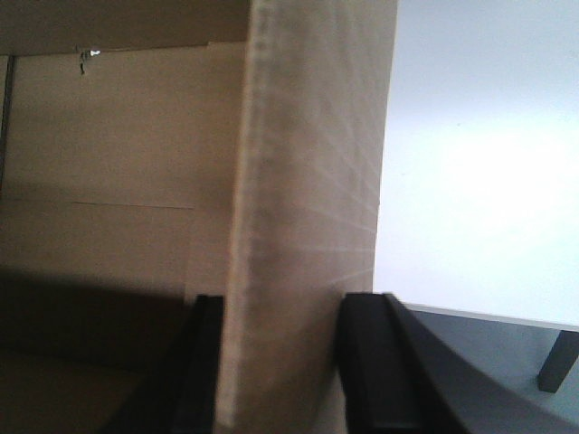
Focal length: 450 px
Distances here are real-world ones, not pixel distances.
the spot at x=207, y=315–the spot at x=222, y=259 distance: 0.241 m
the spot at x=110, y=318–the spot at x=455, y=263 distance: 0.347 m
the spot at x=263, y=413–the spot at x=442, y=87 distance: 0.563 m
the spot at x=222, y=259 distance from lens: 0.337 m
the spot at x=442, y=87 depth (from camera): 0.568 m
